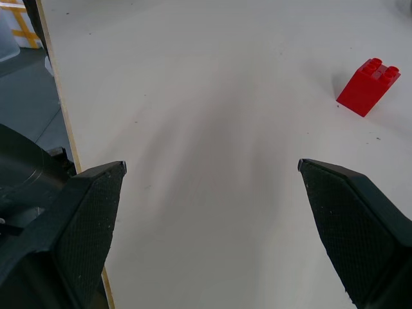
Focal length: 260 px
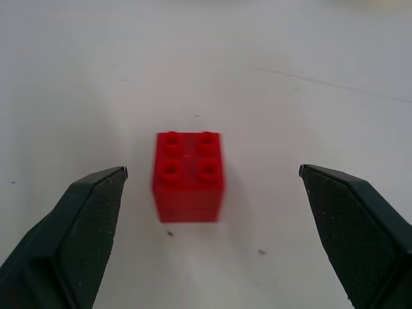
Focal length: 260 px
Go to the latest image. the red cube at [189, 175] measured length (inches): 1.9
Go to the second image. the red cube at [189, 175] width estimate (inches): 1.2
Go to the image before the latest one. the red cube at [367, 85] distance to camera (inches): 8.8
